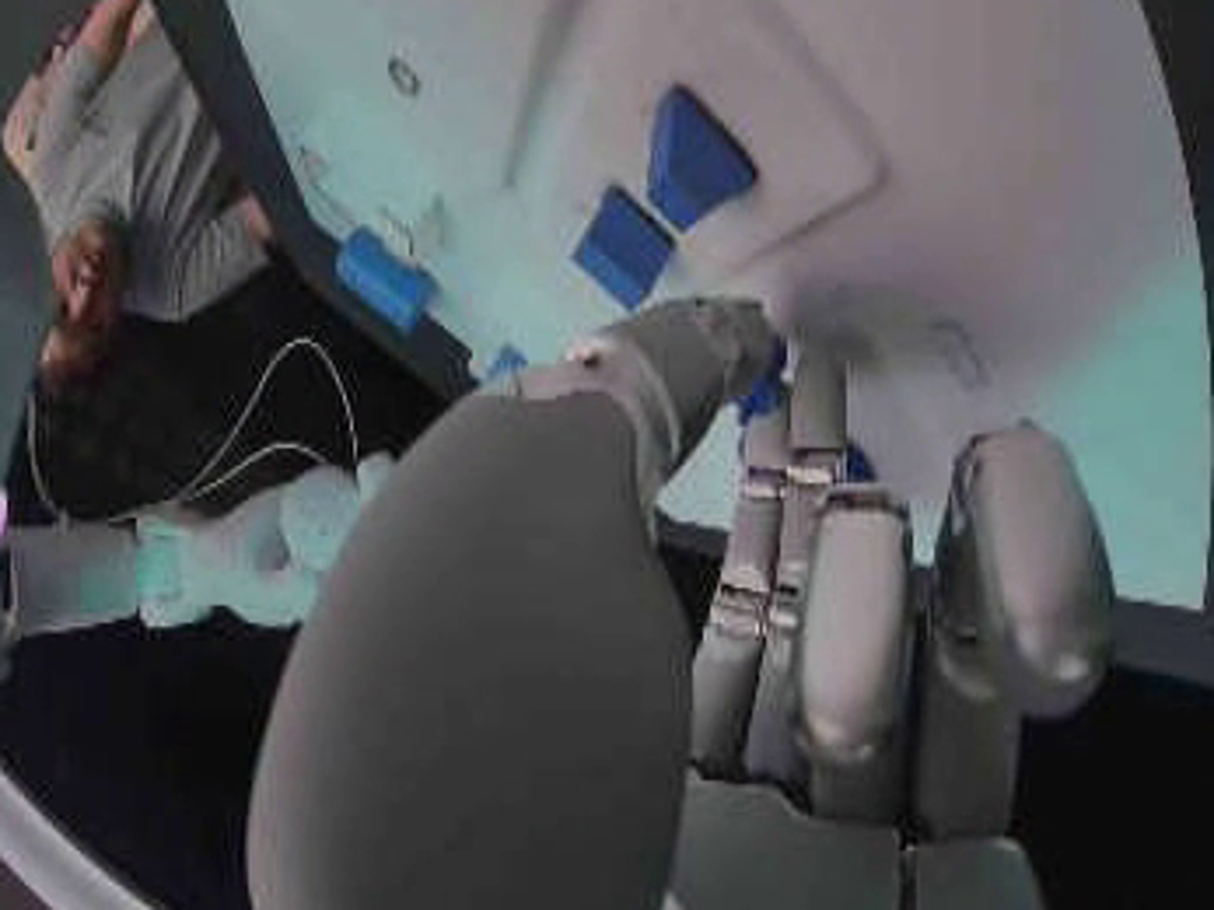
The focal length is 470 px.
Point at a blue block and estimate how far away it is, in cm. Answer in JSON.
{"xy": [701, 166], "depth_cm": 8.4}
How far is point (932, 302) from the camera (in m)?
0.10
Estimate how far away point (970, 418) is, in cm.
11.9
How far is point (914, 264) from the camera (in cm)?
9.4
